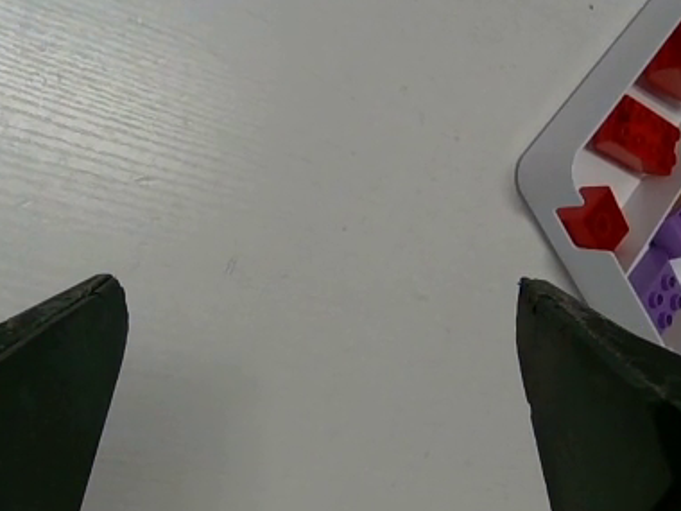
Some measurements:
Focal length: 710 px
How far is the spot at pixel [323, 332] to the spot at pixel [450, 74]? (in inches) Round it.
about 6 inches

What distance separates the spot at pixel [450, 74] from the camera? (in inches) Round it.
about 14 inches

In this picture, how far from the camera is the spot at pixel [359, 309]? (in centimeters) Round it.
about 33 centimeters

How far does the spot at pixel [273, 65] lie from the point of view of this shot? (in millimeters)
about 296 millimeters

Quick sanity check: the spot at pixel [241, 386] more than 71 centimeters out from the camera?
nope

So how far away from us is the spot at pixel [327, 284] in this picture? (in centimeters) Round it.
about 32 centimeters

